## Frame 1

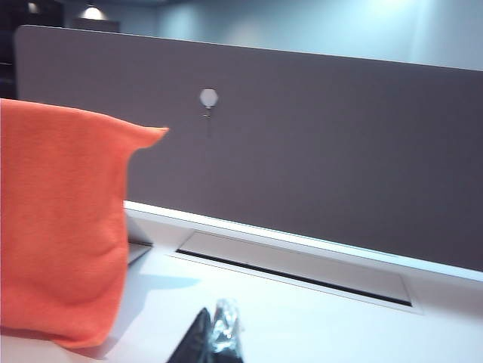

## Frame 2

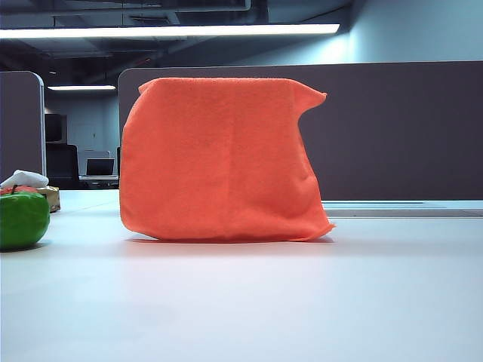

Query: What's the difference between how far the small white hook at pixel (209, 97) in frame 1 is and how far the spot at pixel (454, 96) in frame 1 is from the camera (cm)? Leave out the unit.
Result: 8.8
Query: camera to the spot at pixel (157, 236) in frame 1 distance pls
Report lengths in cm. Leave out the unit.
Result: 61.2
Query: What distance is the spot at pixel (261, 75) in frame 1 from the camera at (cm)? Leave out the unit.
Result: 58.7
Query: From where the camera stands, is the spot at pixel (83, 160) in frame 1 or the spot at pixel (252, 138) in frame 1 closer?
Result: spot at pixel (83, 160) in frame 1
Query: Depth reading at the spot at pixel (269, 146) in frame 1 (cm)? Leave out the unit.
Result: 61.4
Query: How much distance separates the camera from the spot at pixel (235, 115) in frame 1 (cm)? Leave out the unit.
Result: 61.5
